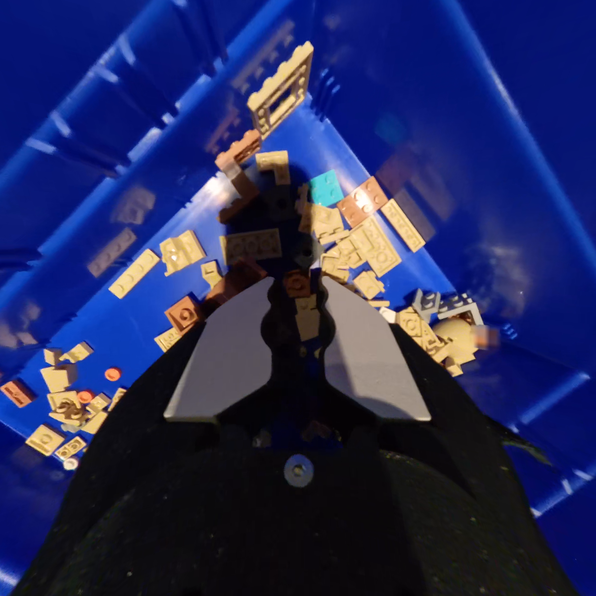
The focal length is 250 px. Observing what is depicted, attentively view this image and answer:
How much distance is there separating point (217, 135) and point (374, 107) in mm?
65

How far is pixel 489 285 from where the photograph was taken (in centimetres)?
12.5

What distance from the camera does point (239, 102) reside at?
0.323 feet

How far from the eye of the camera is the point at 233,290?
14.0 cm

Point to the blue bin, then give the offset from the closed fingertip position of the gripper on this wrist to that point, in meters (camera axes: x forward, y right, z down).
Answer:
(483, 129), offset (-0.071, 0.054, -0.040)

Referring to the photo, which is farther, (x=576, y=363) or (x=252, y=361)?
(x=576, y=363)

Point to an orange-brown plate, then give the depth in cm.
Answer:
[363,201], 13.7 cm

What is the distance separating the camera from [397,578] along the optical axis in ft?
0.124

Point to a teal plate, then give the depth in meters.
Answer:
(325, 190), 0.135 meters

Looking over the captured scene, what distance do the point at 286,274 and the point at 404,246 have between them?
71 mm

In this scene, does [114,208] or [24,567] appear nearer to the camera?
[114,208]

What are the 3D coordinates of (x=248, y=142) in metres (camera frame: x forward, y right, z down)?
(0.116, -0.023, -0.072)

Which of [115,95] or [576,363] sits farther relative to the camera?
[576,363]

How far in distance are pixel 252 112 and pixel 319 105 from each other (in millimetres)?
39

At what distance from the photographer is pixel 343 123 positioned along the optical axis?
0.122 meters

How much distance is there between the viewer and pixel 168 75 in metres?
0.070

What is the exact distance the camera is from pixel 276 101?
0.113m

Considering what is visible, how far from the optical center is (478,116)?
0.072 m

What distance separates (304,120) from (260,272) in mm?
81

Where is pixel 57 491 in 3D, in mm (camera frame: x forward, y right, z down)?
(151, -145, 116)
